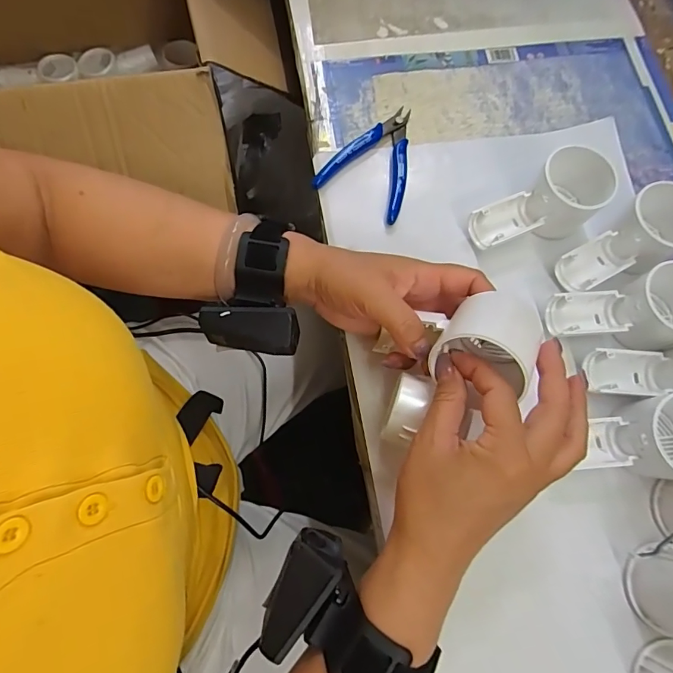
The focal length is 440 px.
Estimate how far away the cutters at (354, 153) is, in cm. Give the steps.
Endpoints: (314, 187), (410, 111)
Actual size ≈ 11.2 cm
Size in the image = √((410 - 314)² + (187 - 111)²) = 122 px
Depth = focal length · actual size / size in the image = 440 · 11.2 / 122 = 40.4 cm
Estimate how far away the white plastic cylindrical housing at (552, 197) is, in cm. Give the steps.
Endpoints: (477, 248), (603, 155)
Actual size ≈ 13.3 cm
Size in the image = √((603 - 477)² + (248 - 155)²) = 157 px
Depth = focal length · actual size / size in the image = 440 · 13.3 / 157 = 37.3 cm
